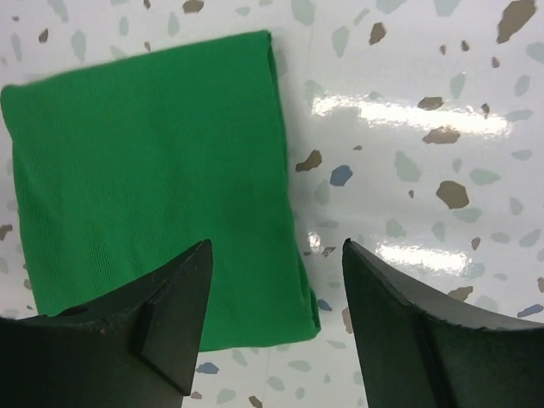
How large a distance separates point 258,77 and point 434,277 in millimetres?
172

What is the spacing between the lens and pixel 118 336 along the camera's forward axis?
0.065 m

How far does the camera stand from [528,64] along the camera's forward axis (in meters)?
0.187

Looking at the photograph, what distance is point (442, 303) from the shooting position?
79 mm

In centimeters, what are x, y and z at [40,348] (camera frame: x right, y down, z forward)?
(-3.3, 2.0, 4.8)

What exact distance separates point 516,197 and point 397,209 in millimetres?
71

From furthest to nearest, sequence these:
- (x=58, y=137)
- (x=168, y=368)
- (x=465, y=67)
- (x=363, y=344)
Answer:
(x=58, y=137) → (x=465, y=67) → (x=363, y=344) → (x=168, y=368)

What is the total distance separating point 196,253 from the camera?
12.4 cm

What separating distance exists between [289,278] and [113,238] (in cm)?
12.3

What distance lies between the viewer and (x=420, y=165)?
210mm

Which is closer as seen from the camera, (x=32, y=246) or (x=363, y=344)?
(x=363, y=344)

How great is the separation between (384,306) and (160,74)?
0.649 ft

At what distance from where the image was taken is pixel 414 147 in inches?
8.19

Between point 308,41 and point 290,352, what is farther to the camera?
point 290,352

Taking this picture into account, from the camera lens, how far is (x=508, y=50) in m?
0.188

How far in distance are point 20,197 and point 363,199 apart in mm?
237

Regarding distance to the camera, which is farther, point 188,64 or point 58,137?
point 58,137

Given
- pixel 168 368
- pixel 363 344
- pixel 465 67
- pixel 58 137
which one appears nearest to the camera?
pixel 168 368

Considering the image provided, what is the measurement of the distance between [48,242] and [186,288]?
7.27 inches

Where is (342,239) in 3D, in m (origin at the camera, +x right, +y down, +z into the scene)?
(0.048, 0.024, 0.229)

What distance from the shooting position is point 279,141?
0.206 meters

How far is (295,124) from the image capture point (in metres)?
0.218

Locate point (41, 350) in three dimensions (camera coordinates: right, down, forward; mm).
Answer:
(-33, 21, 48)
